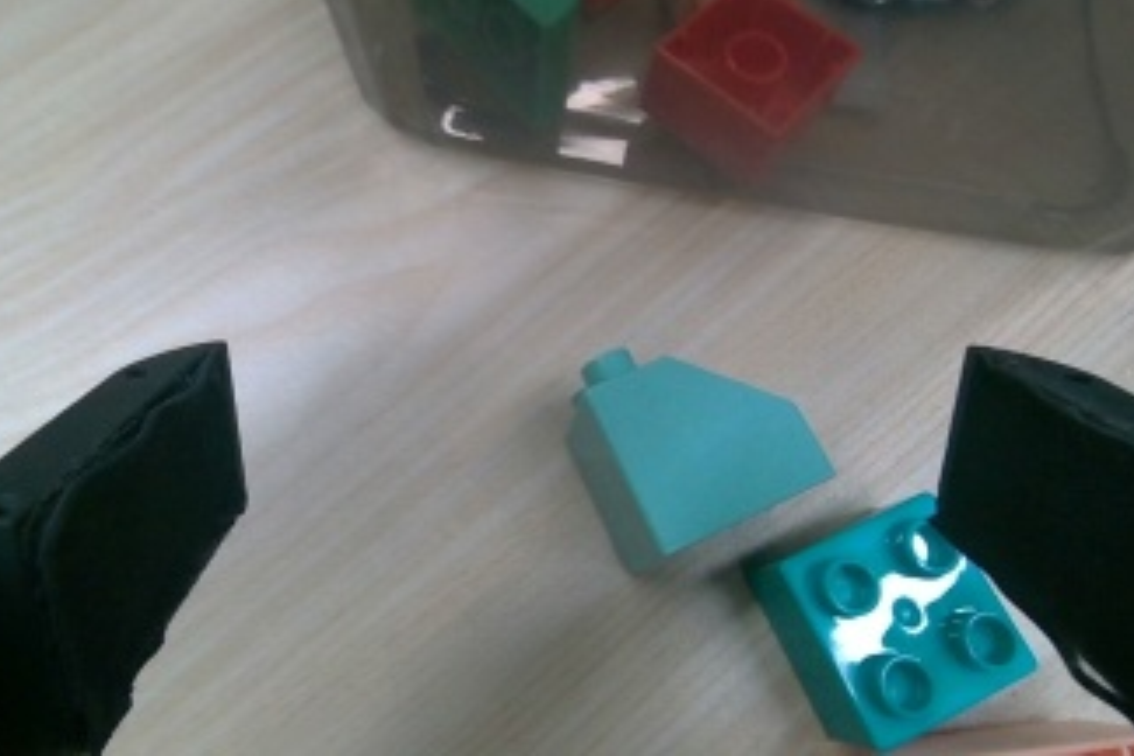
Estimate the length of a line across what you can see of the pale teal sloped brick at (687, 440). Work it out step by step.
Physical size ≈ 2.9 cm
Edge pixels: (645, 362), (733, 525)
Size in pixels = √((733 - 645)² + (525 - 362)²) = 185 px
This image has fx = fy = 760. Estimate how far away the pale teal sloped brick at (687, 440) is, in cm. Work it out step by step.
Depth = focal length · physical size / size in pixels = 760 · 2.9 / 185 = 11.9 cm
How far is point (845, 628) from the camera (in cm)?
12.4
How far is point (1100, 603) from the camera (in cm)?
7.3
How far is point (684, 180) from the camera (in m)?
0.18
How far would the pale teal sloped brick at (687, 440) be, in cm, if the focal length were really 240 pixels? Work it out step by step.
Depth = focal length · physical size / size in pixels = 240 · 2.9 / 185 = 3.8 cm
